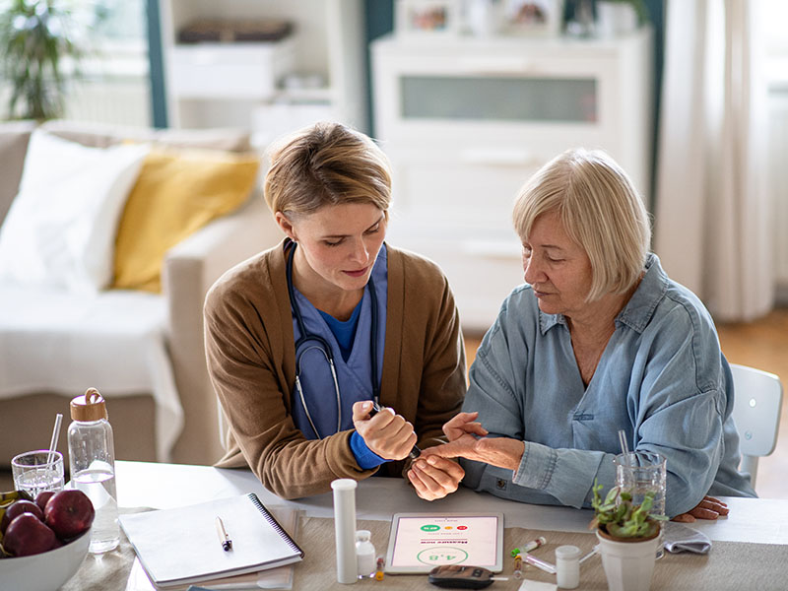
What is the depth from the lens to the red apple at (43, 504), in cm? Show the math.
Edges: (55, 491), (43, 517)
Physical size across the view ≈ 3.9 cm
Size in pixels = √((55 - 43)² + (517 - 491)²) = 29 px
Focal length ≈ 1540 px
Depth = focal length · physical size / size in pixels = 1540 · 3.9 / 29 = 207.1 cm
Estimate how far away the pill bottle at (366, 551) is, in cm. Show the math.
Edges: (363, 529), (368, 577)
Physical size across the view ≈ 6.7 cm
Size in pixels = √((368 - 363)² + (577 - 529)²) = 48 px
Depth = focal length · physical size / size in pixels = 1540 · 6.7 / 48 = 215.0 cm
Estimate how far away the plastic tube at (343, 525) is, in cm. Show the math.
Edges: (343, 478), (345, 584)
Physical size across the view ≈ 14.5 cm
Size in pixels = √((345 - 343)² + (584 - 478)²) = 106 px
Depth = focal length · physical size / size in pixels = 1540 · 14.5 / 106 = 210.7 cm
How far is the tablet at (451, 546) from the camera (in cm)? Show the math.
Edges: (387, 545), (503, 545)
Physical size across the view ≈ 16.7 cm
Size in pixels = 503 - 387 = 116 px
Depth = focal length · physical size / size in pixels = 1540 · 16.7 / 116 = 221.7 cm
